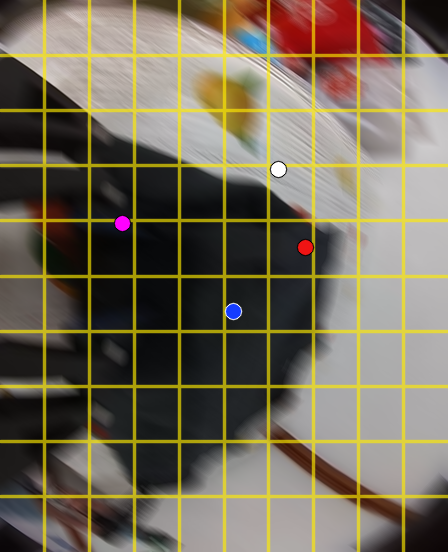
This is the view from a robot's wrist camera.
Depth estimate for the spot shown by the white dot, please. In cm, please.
roughly 18.3 cm
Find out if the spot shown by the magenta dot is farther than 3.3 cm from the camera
yes
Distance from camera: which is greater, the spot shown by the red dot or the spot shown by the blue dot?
the spot shown by the red dot
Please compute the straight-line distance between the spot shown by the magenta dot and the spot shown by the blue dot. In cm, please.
roughly 9.1 cm
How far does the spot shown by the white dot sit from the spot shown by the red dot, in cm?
roughly 8.9 cm
